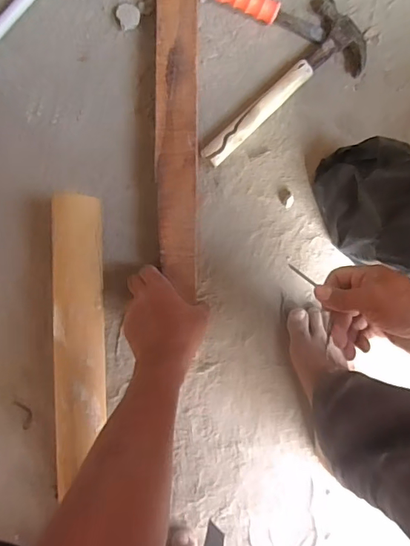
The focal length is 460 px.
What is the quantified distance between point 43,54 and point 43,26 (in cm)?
3.8

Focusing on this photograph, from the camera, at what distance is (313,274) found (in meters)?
0.635

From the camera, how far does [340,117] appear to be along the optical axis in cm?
63.5

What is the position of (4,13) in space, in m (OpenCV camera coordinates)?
(-0.264, -0.342, 0.584)

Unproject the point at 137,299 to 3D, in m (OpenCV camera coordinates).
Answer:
(-0.081, 0.030, 0.557)

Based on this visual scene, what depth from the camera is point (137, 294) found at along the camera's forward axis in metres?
0.562

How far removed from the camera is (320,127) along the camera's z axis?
0.637 m

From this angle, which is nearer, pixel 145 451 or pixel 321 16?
pixel 145 451

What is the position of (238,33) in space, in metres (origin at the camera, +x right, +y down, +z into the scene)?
(0.047, -0.330, 0.607)

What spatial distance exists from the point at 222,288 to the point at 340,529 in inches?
14.47

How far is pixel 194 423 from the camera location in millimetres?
646

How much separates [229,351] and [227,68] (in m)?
0.390

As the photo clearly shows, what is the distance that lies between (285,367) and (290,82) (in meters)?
0.389

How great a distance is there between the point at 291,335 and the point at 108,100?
408 mm

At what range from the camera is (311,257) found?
2.088 feet

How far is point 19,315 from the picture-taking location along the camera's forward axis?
0.621m

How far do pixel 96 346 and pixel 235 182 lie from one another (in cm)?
28.3

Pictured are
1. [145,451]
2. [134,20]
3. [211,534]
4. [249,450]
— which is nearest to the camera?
[145,451]

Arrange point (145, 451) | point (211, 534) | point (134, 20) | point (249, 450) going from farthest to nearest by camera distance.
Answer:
point (249, 450) > point (134, 20) > point (211, 534) > point (145, 451)

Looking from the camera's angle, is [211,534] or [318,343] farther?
[318,343]

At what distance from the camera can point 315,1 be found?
0.611 meters

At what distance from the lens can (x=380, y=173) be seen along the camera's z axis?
566 mm
